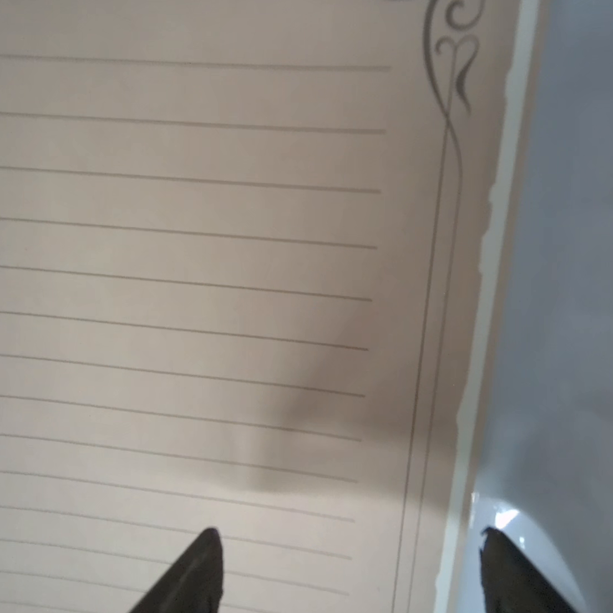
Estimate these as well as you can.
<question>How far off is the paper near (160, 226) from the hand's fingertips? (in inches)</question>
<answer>3.6</answer>
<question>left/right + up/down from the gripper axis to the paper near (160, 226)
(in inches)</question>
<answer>left: 2.0 / up: 2.7</answer>
